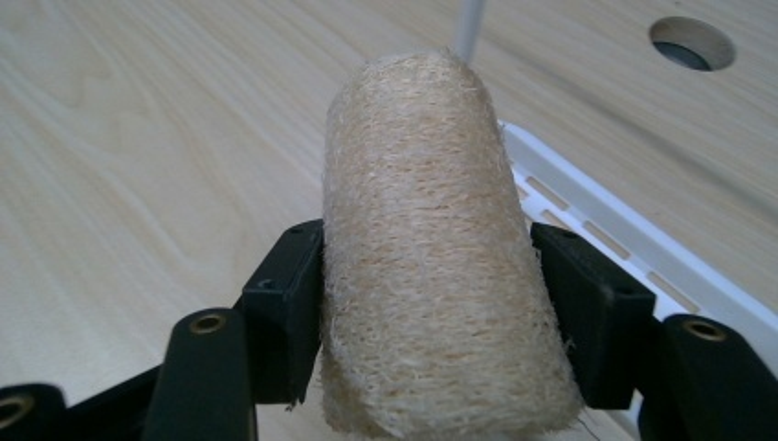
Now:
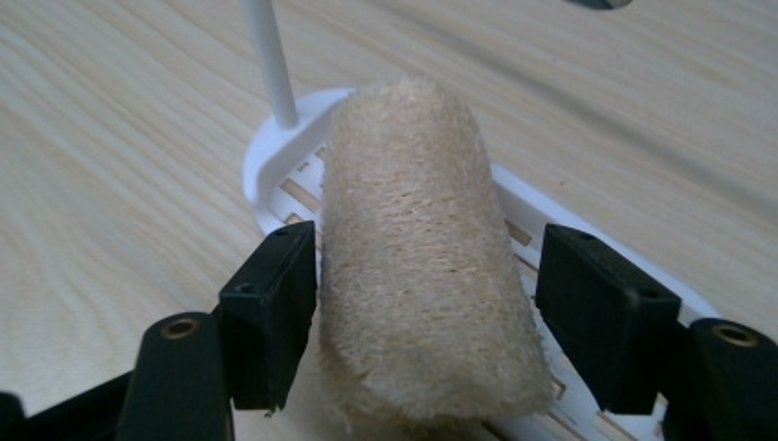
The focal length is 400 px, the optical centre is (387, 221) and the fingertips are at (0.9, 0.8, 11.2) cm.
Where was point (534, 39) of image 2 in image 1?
[639, 90]
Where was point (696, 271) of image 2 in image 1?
[771, 299]
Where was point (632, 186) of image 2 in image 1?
[719, 224]
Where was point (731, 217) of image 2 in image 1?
out of view
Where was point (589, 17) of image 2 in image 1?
[690, 75]
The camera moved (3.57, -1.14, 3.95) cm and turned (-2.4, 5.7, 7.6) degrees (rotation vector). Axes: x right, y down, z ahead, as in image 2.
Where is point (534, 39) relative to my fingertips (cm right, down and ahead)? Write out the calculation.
In image 1: (639, 90)
Lens distortion: small
With the camera's turn undone = (639, 90) rotated by (2.4, -5.7, -7.6) degrees = (571, 50)
Parallax in x = 571 − 534 = 37 px
Pixels from centre = 571 − 387 = 184 px
Depth = (focal length × move right − pixels from centre × move ahead) ÷ parallax = (400 × 3.57 − 184 × 3.95) ÷ 37 = (1428 − 726.8) ÷ 37 = 701.2 ÷ 37 = 19.0 cm
Right of the camera = (x − centre x) × depth ÷ focal length = (534 − 387) × 19.0 ÷ 400 = 7.0 cm
Down from the camera = (y − centre y) × depth ÷ focal length = (39 − 221) × 19.0 ÷ 400 = -8.6 cm
From the fingertips = (right, down, depth) − fingertips = (7.0, -8.6, 19.0) − (0.9, 0.8, 11.2) = (6.1, -9.4, 7.8) cm
Between the fingers? no
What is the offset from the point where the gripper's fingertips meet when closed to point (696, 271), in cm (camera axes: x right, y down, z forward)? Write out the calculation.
In image 1: (771, 299)
Lens distortion: small
With the camera's turn undone = (771, 299) rotated by (2.4, -5.7, -7.6) degrees = (705, 232)
Parallax in y = 232 − 271 = -39 px
Pixels from centre = 232 − 221 = 11 px
Depth = (focal length × move down − pixels from centre × move ahead) ÷ parallax = (400 × (-1.14) − 11 × 3.95) ÷ (-39) = (-456 − 43.45) ÷ (-39) = -499.45 ÷ (-39) = 12.8 cm
Right of the camera = (x − centre x) × depth ÷ focal length = (696 − 387) × 12.8 ÷ 400 = 9.9 cm
Down from the camera = (y − centre y) × depth ÷ focal length = (271 − 221) × 12.8 ÷ 400 = 1.6 cm
From the fingertips = (right, down, depth) − fingertips = (9.9, 1.6, 12.8) − (0.9, 0.8, 11.2) = (9.0, 0.8, 1.6) cm
Between the fingers? no
